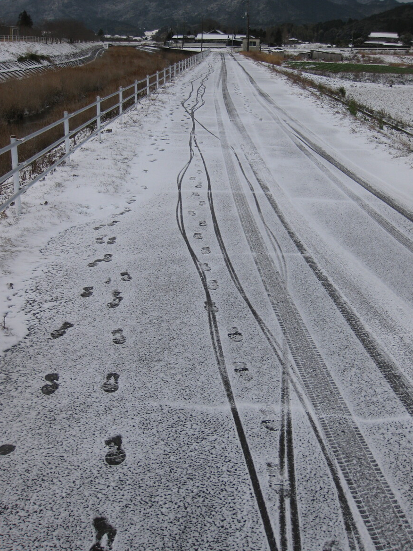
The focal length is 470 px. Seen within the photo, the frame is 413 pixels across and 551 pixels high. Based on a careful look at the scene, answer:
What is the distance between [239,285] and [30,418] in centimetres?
241

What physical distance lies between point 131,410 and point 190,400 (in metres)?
0.39

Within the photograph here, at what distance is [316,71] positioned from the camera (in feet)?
114

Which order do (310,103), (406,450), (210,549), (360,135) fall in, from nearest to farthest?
(210,549), (406,450), (360,135), (310,103)

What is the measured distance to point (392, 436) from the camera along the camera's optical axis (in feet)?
9.46

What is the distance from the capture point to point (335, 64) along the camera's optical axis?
4364 cm

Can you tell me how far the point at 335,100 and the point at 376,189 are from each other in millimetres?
12540

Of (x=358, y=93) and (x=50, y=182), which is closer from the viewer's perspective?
(x=50, y=182)

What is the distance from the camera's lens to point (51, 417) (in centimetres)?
300

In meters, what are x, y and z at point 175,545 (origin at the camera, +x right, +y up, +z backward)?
(-0.15, -1.28, -2.24)

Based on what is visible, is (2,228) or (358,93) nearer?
(2,228)

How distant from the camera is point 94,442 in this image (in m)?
2.81

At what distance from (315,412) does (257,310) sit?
4.54 feet

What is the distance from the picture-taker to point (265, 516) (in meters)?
2.38

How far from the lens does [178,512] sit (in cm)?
240

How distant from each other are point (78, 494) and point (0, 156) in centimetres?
1217

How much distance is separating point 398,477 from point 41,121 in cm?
2057

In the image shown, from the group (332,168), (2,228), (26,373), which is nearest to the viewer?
(26,373)

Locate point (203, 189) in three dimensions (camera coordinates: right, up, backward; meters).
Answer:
(-0.05, 1.41, -7.74)

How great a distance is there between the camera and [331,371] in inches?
136

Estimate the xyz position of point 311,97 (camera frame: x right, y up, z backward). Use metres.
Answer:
(4.43, 7.49, -19.73)

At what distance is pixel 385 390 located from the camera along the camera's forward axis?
3.28 metres

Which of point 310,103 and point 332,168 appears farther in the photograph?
point 310,103
